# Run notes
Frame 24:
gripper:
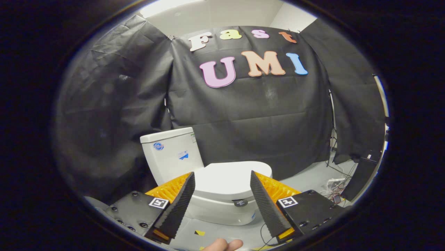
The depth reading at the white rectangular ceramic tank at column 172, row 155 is 51cm.
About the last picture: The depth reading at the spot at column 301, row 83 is 72cm.
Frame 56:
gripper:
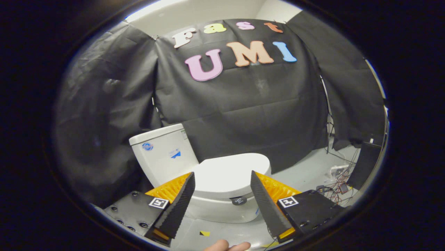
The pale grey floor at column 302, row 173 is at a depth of 64cm.
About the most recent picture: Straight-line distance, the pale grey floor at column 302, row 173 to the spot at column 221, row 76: 102cm.
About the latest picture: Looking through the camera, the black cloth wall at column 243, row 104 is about 77cm away.
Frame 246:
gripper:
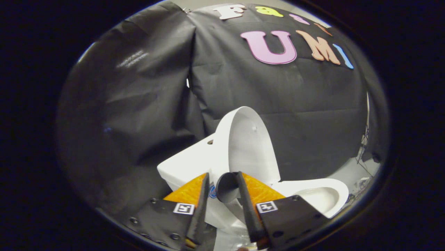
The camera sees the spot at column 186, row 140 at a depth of 39cm.
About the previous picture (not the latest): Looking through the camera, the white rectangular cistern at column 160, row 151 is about 46cm away.
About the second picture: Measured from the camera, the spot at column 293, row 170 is 73cm away.
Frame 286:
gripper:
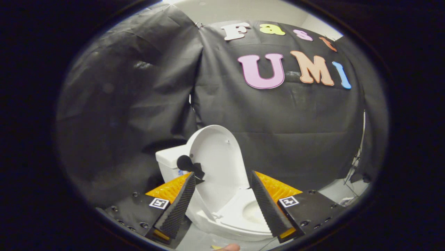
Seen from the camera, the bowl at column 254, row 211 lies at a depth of 37cm.
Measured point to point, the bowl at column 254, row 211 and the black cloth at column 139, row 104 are 74cm apart.
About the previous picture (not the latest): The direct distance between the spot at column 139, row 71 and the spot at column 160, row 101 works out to 15cm.
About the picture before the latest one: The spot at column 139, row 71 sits 25cm from the camera.
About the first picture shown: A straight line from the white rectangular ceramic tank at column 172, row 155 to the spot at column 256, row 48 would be 112cm long.
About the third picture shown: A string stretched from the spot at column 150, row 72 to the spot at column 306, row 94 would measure 72cm.
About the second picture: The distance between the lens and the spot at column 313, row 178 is 51cm.
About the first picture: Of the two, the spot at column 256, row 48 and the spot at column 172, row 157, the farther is the spot at column 256, row 48.
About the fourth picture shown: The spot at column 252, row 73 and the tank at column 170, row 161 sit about 71cm from each other.
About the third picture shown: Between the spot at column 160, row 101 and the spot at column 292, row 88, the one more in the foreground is the spot at column 160, row 101.
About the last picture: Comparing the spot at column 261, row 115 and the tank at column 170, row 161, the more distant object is the spot at column 261, row 115.
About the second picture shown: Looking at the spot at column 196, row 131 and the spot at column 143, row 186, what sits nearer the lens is the spot at column 143, row 186.
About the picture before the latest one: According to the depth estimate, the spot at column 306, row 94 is 46cm from the camera.
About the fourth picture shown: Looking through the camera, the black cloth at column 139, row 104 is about 37cm away.
